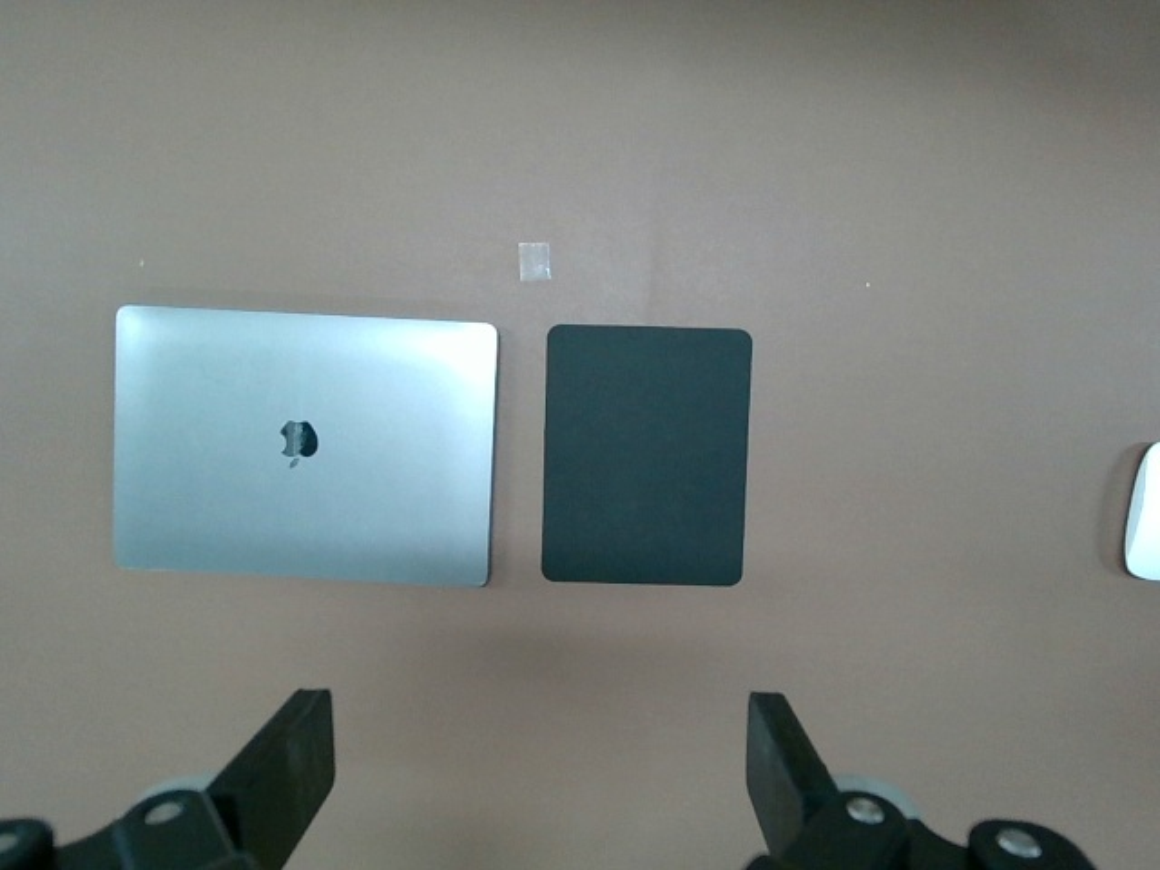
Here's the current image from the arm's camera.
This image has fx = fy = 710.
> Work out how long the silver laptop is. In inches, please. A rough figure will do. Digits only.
12
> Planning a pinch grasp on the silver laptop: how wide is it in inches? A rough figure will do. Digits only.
8
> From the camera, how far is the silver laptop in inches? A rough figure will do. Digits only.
22
